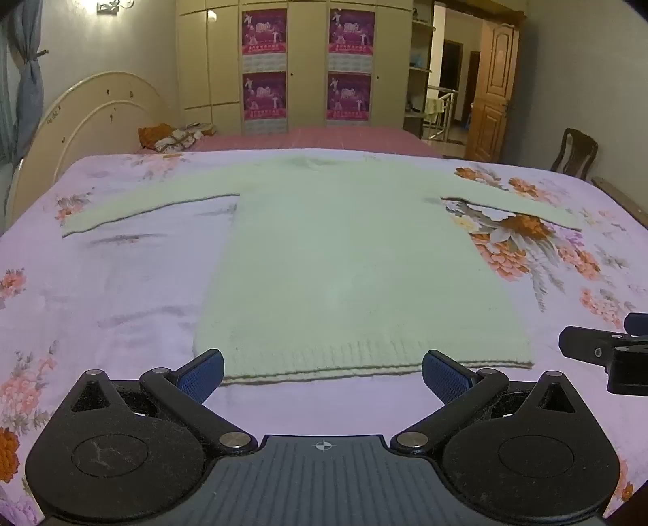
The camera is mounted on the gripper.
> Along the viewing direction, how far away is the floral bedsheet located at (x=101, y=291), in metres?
0.321 metres
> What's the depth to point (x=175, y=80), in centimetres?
193.9 centimetres
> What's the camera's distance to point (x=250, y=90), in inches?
86.0 inches
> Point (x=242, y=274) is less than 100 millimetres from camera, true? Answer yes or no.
no
